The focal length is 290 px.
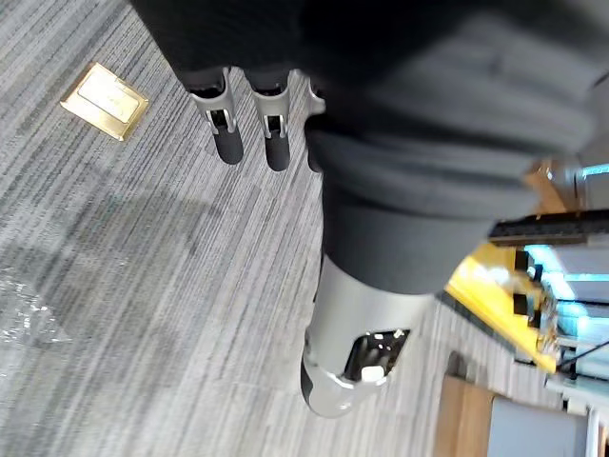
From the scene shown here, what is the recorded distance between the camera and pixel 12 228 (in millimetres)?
423

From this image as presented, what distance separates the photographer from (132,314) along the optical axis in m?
0.508

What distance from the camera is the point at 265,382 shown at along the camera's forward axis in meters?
0.662

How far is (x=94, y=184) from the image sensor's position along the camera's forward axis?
1.628 feet

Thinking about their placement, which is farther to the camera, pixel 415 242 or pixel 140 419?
pixel 140 419

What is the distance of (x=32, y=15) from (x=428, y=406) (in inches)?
61.01

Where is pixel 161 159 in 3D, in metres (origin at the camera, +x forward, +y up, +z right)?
(0.565, 0.150, -0.298)

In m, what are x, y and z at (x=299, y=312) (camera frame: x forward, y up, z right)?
(0.742, -0.198, -0.036)

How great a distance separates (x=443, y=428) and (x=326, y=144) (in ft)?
4.739

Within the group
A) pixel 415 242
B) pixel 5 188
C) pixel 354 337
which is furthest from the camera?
pixel 5 188

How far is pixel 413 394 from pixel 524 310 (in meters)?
0.660

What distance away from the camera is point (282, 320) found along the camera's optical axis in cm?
70.5

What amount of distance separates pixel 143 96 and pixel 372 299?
2.133 feet

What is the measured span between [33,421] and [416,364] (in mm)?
1089

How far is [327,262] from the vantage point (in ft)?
0.262

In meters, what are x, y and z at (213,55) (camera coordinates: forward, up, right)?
(0.068, 0.042, -0.023)

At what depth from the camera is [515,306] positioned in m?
1.282

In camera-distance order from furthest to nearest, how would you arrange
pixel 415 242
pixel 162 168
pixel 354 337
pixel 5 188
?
pixel 162 168 > pixel 5 188 > pixel 354 337 > pixel 415 242

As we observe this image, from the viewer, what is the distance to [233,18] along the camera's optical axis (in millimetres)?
62

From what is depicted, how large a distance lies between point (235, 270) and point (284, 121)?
1.713 ft

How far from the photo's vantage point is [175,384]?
536 mm

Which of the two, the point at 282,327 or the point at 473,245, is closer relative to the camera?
the point at 473,245
